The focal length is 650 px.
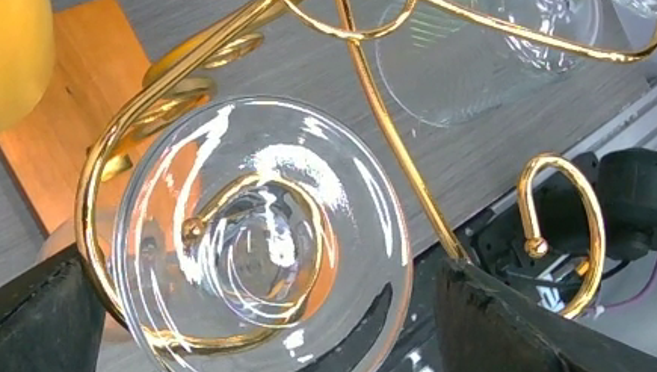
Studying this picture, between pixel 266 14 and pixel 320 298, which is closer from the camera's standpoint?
pixel 320 298

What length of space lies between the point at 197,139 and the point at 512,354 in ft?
0.225

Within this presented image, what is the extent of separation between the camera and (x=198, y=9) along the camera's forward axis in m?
0.515

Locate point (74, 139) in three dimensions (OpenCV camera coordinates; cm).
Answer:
(-17.2, -3.1, 43.1)

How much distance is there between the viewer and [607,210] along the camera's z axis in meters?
0.554

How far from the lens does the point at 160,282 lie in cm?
12.1

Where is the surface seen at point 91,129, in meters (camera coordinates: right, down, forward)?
(-0.163, -0.039, 0.438)

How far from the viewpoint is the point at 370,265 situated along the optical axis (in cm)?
13.6

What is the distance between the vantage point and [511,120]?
673 millimetres

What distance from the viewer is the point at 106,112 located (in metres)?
0.445

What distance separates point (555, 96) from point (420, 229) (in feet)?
0.789

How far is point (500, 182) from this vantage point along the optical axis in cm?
65.2

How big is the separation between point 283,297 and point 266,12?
87 millimetres

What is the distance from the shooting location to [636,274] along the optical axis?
730 millimetres

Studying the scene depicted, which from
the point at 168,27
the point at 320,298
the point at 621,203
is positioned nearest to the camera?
the point at 320,298

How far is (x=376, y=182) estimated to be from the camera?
0.138m

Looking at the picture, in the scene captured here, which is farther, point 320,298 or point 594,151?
point 594,151

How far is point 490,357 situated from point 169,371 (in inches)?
2.27

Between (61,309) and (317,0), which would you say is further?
(317,0)

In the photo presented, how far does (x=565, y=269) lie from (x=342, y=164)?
593 millimetres

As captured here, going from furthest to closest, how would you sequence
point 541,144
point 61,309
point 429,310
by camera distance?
point 541,144 → point 429,310 → point 61,309

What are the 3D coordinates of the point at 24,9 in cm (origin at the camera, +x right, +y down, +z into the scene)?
(-10.3, -6.0, 21.5)

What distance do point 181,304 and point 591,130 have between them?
2.272 feet
